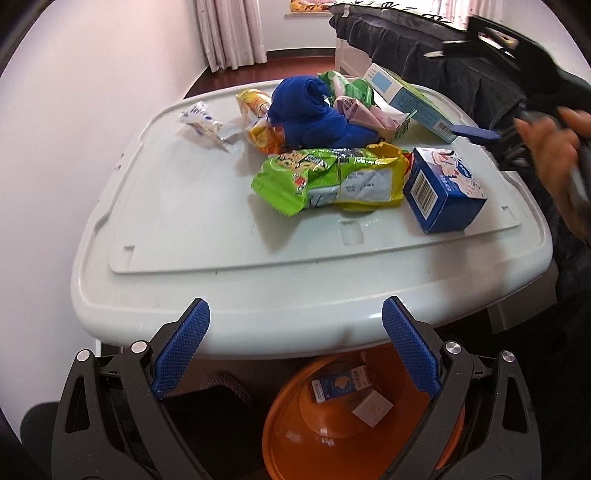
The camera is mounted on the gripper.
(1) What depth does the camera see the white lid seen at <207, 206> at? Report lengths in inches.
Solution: 8.5
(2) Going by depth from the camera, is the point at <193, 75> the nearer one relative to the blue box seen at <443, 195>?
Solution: No
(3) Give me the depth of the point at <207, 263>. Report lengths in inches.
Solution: 7.2
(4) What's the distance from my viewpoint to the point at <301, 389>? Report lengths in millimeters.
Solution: 405
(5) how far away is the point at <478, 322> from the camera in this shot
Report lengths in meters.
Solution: 0.361
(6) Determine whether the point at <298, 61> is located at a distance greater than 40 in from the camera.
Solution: Yes
